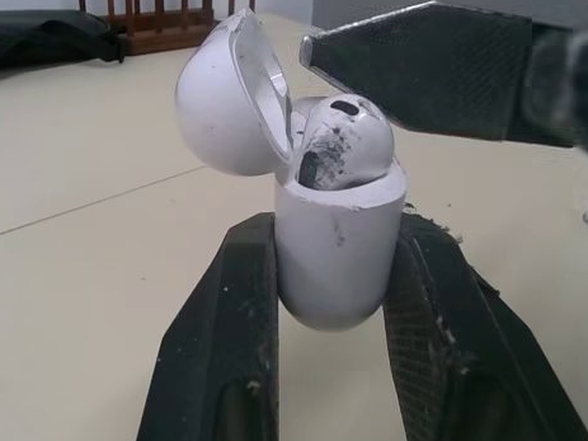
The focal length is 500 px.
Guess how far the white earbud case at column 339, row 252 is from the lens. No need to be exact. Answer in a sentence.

That's 3 inches.

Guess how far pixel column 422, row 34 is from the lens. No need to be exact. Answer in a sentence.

That's 3 inches.

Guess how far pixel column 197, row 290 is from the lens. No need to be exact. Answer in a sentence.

That's 3 inches.

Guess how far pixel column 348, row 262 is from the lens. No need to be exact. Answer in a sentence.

That's 3 inches.

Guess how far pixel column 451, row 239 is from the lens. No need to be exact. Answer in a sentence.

That's 3 inches.

